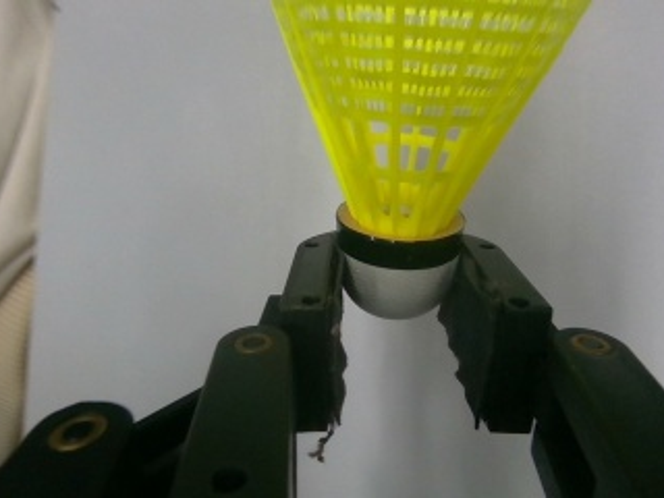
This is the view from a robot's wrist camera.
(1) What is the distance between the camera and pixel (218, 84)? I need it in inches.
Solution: It's roughly 7.5 in from the lens.
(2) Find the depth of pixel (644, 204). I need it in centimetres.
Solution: Somewhere near 18.4 cm.
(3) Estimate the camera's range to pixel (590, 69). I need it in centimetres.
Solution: Approximately 18.7 cm.
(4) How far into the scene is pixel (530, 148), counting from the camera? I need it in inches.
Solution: 7.3 in, roughly.
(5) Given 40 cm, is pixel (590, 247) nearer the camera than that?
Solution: Yes.
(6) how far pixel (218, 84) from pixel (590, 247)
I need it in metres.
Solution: Best guess: 0.169 m.
